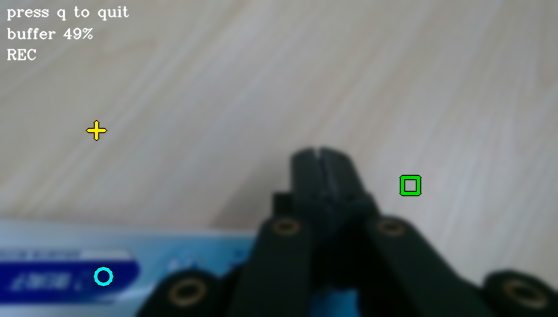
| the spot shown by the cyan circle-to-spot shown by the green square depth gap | 40 millimeters |
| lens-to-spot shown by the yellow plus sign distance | 134 millimeters |
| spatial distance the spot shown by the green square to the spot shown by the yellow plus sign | 133 millimeters |
